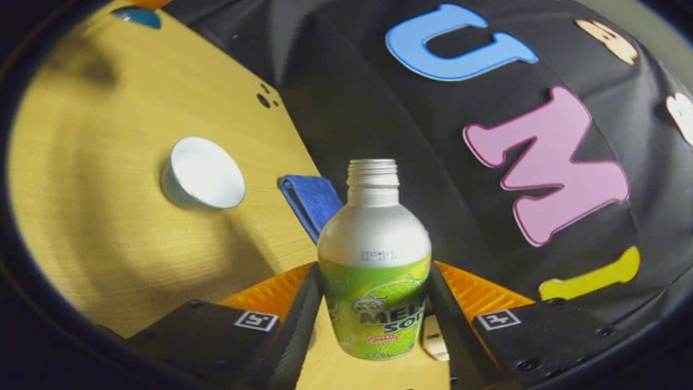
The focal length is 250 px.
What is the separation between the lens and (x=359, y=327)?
0.406 ft

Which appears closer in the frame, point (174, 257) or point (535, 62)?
point (174, 257)

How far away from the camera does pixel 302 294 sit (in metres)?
0.109

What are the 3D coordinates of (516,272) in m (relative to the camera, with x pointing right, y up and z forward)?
(0.386, -0.218, 0.452)

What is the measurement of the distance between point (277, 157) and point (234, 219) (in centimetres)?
21.7

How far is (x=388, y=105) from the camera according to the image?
52.3 centimetres

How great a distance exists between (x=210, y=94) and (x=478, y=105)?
51.9cm

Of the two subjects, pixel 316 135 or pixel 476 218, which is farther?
pixel 316 135

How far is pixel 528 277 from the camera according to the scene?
439 mm

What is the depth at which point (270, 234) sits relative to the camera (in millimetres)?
309

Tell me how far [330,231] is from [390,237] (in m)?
0.031

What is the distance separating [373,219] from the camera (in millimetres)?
121

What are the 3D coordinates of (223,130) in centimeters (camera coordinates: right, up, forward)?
(-18.5, 10.2, 32.2)

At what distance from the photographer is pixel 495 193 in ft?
1.498

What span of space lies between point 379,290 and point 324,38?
2.091 ft

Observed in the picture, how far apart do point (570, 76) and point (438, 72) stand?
1.144 ft

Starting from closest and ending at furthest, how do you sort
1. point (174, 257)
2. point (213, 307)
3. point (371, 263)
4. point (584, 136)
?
point (213, 307) < point (371, 263) < point (174, 257) < point (584, 136)

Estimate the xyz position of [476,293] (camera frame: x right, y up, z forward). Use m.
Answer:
(0.059, -0.054, 0.096)

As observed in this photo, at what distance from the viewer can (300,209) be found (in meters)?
0.393

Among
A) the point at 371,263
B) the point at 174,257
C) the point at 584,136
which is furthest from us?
the point at 584,136

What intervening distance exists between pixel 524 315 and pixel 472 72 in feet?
1.809

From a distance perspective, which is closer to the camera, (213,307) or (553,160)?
(213,307)

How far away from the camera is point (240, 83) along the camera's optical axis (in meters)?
0.434
